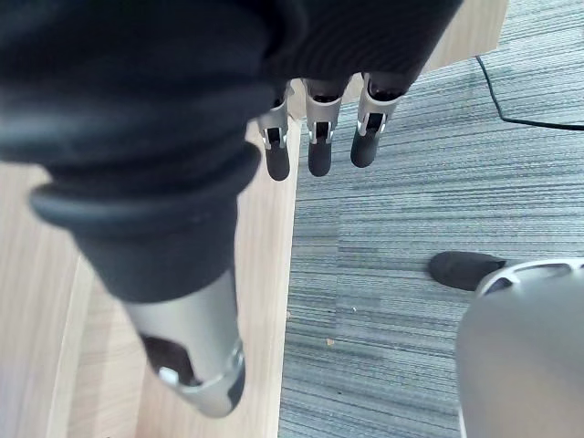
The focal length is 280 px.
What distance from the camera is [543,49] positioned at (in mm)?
519

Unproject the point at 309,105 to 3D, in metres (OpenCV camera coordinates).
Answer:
(0.014, -0.067, 0.150)

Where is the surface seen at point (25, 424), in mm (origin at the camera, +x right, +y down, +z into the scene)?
(-231, 176, 238)

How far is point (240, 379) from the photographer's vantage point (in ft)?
0.30

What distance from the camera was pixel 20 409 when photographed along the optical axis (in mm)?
245

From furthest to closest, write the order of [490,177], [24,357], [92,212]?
[490,177], [24,357], [92,212]

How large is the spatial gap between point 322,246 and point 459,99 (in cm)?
42.0

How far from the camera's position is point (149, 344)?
0.07 metres

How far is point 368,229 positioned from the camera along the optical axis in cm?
60.0

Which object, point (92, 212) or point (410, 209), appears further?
point (410, 209)

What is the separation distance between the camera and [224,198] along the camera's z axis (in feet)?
0.20

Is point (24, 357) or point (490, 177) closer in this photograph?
point (24, 357)

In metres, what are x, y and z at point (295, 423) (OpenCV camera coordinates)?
(0.024, 0.418, 0.588)

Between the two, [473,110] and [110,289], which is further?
[473,110]

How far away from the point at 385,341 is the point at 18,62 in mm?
609

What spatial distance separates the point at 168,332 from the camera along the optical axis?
7.0 cm

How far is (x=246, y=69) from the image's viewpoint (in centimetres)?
5.6

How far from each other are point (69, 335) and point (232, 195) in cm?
27.5

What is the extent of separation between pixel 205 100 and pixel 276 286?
580mm

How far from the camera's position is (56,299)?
0.835ft

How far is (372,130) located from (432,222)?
1.541 ft

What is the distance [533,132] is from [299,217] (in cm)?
48.0

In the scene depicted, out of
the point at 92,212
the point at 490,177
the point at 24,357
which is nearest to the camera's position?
the point at 92,212
